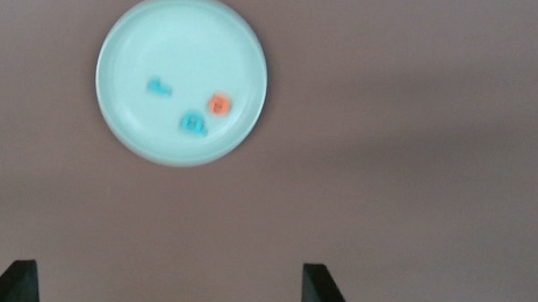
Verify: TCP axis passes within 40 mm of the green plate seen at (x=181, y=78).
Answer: No.
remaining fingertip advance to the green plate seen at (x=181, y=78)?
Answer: That'd be 15.3 in.
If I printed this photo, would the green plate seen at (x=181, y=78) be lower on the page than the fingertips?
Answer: No.
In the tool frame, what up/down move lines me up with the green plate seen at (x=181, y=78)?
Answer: Move 2.1 in up.
